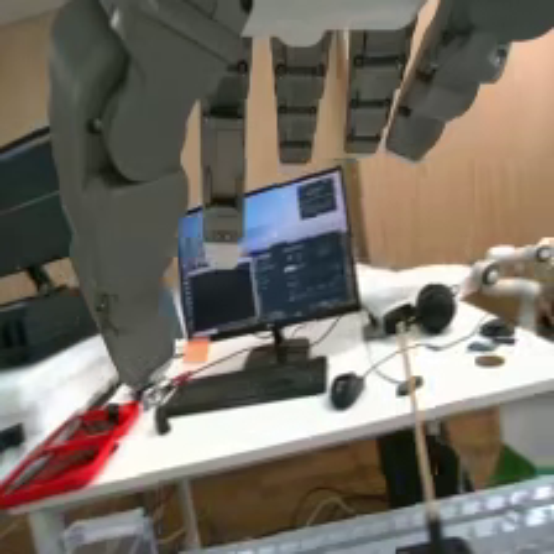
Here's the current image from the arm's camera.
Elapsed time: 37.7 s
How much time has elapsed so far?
The elapsed time is 37.7 seconds.
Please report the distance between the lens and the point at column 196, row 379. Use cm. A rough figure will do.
101 cm
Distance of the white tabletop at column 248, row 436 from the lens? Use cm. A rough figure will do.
70 cm
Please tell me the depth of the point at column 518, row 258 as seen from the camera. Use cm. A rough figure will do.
230 cm
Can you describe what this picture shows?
A grey robotic hand hangs over a view of a white desk with a lit computer screen, a black keyboard, a mouse, headphones and a red tray-like object at the left.
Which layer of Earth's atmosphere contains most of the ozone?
Most of the ozone is found in the stratosphere.
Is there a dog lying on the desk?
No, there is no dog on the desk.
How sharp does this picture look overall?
Somewhat blurry and low-resolution.
